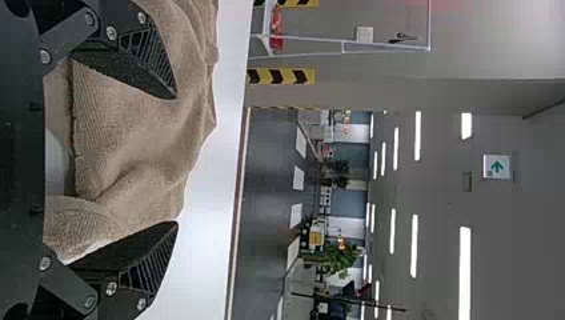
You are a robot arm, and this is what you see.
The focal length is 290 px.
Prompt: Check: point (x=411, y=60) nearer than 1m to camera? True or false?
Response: False

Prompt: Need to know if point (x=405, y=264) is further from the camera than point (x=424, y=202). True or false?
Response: True

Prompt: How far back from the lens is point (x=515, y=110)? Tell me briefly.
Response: Roughly 2.5m.

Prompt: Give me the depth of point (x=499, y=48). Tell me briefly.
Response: Estimated at 2.0m.

